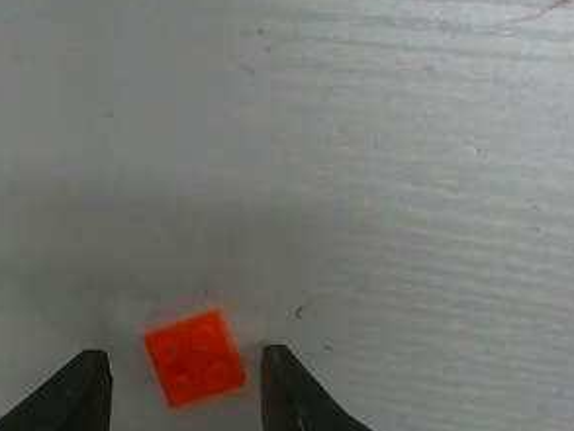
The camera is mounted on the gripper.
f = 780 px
The surface at (x=249, y=118) appears at a camera distance of 15 cm.
Relative to the camera, the tabletop at pixel (x=169, y=24) sits at a depth of 15 cm.
The distance between the lens and the surface at (x=100, y=122) is 15 cm.
Seen from the camera, the surface at (x=396, y=384) lies at a depth of 15 cm.
In this image, the depth of the surface at (x=565, y=47) is roughly 14 cm.
